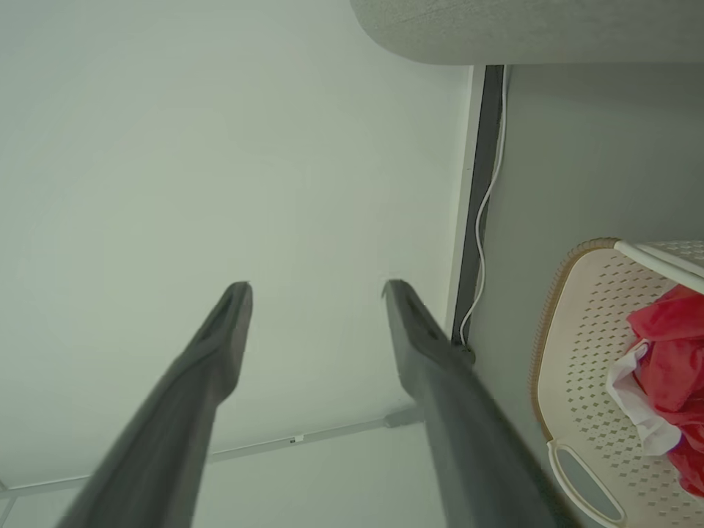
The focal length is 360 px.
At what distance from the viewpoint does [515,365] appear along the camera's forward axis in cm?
72.4

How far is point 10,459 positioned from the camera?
2.360ft

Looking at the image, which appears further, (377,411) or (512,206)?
(377,411)

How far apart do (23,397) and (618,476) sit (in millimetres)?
996

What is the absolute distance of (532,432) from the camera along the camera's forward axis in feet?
2.286

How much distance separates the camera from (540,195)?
0.593 metres

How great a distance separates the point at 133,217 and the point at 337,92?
15.53 inches

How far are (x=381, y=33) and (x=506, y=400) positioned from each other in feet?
2.320

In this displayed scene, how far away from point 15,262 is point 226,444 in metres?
0.613

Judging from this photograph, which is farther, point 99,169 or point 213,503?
point 213,503

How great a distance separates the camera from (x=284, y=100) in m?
0.559

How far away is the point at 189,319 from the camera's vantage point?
0.685m

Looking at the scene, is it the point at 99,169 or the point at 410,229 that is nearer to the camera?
the point at 99,169

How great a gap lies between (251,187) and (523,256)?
47.8 centimetres

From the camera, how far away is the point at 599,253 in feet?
1.273

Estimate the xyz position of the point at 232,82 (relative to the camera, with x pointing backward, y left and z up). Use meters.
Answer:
(-0.525, 0.178, 0.273)

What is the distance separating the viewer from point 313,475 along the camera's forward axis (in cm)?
81.6

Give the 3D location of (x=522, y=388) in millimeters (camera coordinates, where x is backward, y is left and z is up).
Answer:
(-717, -316, -232)

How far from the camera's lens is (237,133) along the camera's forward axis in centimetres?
56.0

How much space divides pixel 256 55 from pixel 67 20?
0.828 ft

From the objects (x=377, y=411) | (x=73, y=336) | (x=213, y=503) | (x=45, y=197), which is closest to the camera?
(x=45, y=197)

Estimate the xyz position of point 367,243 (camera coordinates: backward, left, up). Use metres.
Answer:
(-0.721, -0.029, 0.041)

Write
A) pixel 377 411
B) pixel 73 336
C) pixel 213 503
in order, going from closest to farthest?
pixel 73 336 → pixel 213 503 → pixel 377 411
